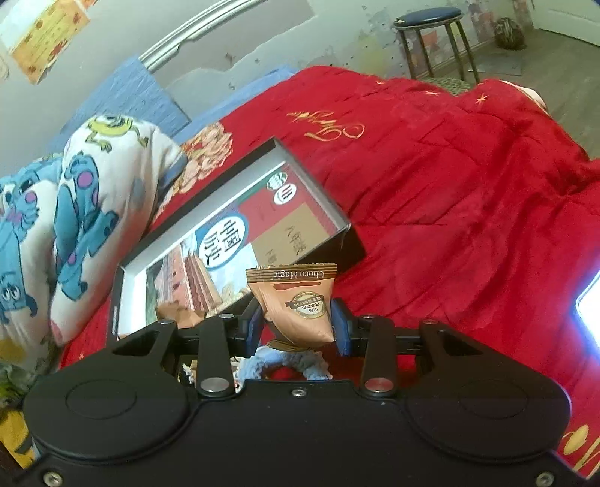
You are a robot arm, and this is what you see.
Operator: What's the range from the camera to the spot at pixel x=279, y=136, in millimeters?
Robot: 420
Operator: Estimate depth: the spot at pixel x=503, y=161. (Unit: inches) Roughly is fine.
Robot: 7
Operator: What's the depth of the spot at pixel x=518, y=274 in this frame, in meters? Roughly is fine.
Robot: 0.14
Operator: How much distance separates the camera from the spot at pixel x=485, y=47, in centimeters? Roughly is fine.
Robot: 122
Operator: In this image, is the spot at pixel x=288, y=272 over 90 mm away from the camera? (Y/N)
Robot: Y
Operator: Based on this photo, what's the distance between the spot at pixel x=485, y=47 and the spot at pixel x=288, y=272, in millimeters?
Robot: 2094
